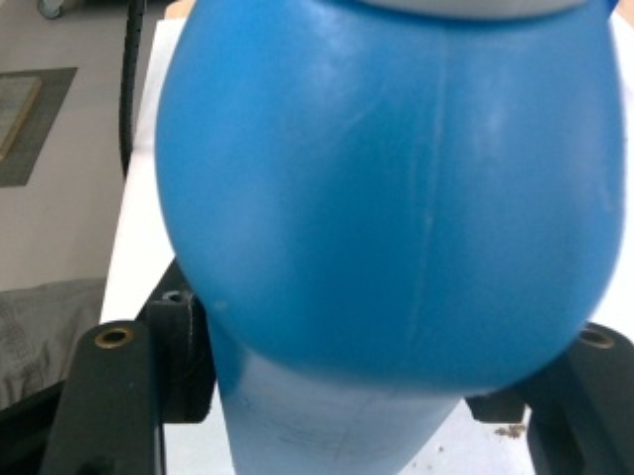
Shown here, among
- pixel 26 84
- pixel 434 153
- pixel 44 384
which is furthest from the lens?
pixel 26 84

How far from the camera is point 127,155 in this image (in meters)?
0.37

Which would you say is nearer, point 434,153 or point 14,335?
point 434,153

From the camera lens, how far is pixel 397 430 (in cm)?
7.6

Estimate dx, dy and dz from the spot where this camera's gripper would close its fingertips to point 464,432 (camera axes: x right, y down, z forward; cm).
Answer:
(7.9, 9.8, 12.4)

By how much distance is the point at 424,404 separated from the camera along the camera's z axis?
0.212ft

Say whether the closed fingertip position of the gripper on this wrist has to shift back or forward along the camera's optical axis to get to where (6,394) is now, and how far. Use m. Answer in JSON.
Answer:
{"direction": "forward", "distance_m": 0.240}

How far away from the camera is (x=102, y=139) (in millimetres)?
1336

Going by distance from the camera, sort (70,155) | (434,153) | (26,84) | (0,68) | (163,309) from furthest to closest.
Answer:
(0,68), (26,84), (70,155), (163,309), (434,153)

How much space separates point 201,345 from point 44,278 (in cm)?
118.6

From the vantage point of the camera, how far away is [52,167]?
1.27 metres

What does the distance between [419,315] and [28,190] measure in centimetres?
146.0

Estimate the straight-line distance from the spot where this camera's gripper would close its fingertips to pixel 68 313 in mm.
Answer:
373

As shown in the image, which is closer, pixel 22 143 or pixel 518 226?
pixel 518 226

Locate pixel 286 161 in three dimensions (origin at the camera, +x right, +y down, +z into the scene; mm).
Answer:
(-4, -9, 48)

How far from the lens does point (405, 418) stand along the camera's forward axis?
0.07m

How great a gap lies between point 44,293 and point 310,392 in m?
0.45

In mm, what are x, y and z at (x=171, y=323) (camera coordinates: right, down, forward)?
(-27, 16, 78)

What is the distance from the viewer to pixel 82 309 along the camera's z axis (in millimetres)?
398

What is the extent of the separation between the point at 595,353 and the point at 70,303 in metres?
0.44

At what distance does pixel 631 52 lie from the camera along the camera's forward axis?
0.44m

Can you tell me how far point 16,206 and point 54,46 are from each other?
2.812 ft

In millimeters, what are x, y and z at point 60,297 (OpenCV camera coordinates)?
(-255, 60, 408)

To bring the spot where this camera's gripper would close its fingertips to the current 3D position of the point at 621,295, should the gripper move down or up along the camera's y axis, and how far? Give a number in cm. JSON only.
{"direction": "down", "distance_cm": 3.0}

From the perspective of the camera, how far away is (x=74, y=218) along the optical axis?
3.795 feet
